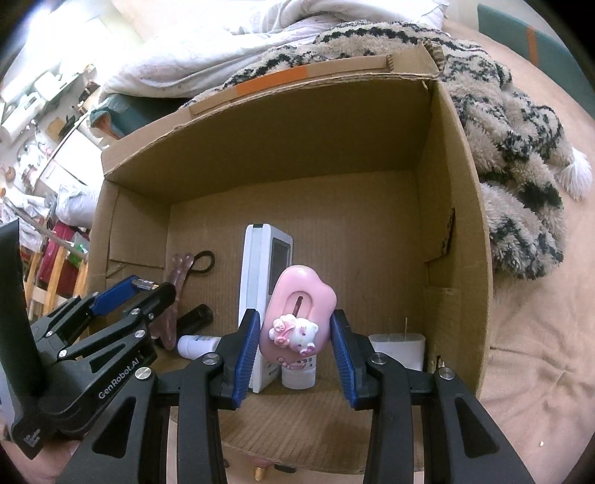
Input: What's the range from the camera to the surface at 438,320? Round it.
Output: 12 cm
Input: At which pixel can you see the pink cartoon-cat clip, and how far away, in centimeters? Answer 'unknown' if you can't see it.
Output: 298,317, 10 cm
